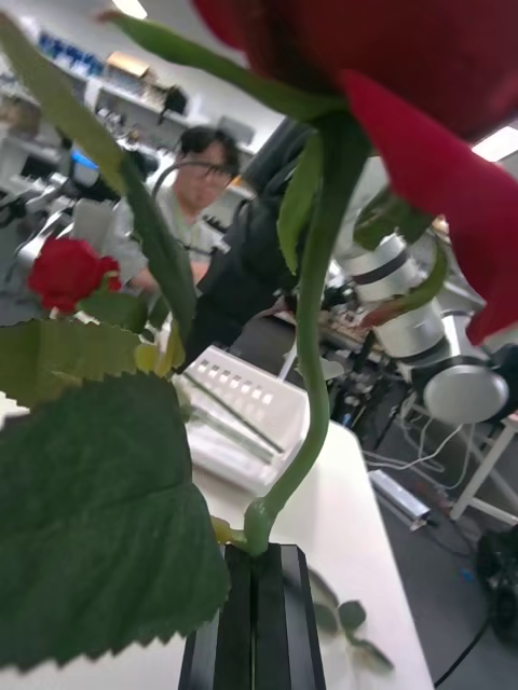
Input: What distance is the spot at (437, 526) from the camera at? [cm] A rough figure will do. Return JSON.
Output: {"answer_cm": 244}
Input: Which one's further back, the spot at (159, 651) or the spot at (95, 233)? Return JSON.
Output: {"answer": "spot at (95, 233)"}
Input: how much further is the spot at (439, 574) than the spot at (391, 557) from the cam
[cm] A rough figure will do. Return JSON.
Output: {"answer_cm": 136}
